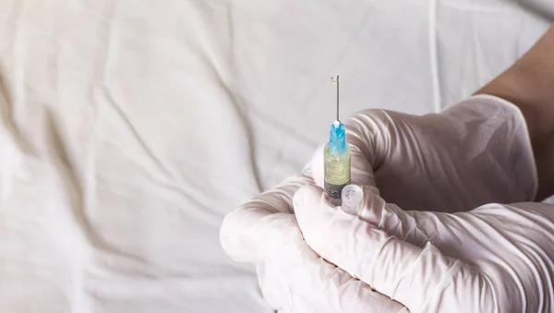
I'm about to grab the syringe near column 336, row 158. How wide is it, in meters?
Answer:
0.010 m
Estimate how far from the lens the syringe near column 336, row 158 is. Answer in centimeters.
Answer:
31.2 cm
